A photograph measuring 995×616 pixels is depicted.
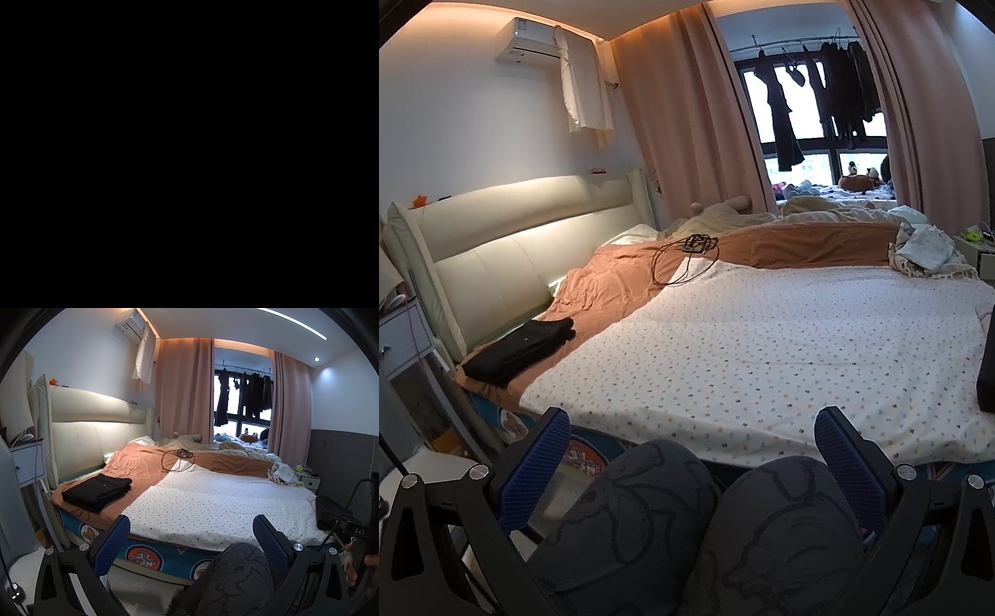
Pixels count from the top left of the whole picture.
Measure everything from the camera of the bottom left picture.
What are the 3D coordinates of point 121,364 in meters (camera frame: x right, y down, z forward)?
(-0.784, -1.243, 1.183)

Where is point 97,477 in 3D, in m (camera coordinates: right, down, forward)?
(-0.529, 0.029, 0.714)

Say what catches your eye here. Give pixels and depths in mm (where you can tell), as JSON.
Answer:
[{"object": "folded black garment", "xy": [97, 489], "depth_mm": 569}, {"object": "orange blanket", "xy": [142, 464], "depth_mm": 1108}, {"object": "bedside table", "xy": [28, 462]}, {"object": "padded headboard", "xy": [95, 431], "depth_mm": 950}]

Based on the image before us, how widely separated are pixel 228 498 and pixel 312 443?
2075 millimetres

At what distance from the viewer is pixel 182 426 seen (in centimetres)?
206.8

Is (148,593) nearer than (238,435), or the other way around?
(148,593)

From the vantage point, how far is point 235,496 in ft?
2.657

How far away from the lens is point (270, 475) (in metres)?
1.236

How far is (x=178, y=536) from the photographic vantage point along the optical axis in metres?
0.455

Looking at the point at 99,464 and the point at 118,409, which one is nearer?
the point at 99,464

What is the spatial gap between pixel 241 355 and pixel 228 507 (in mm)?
2546

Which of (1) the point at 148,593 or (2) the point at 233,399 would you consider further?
(2) the point at 233,399

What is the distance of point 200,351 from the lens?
5.281ft

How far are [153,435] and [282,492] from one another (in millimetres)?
1884

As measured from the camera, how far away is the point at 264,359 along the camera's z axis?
5.442 ft

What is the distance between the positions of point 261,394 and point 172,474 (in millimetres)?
2230

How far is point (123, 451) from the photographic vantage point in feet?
4.269

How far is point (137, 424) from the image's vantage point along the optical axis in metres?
1.718
